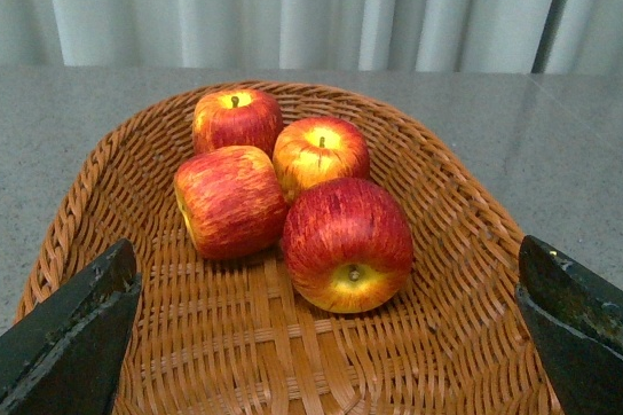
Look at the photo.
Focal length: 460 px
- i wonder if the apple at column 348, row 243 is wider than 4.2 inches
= nope
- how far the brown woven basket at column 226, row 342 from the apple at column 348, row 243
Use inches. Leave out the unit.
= 3.4
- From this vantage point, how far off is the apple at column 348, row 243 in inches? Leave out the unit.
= 8.7
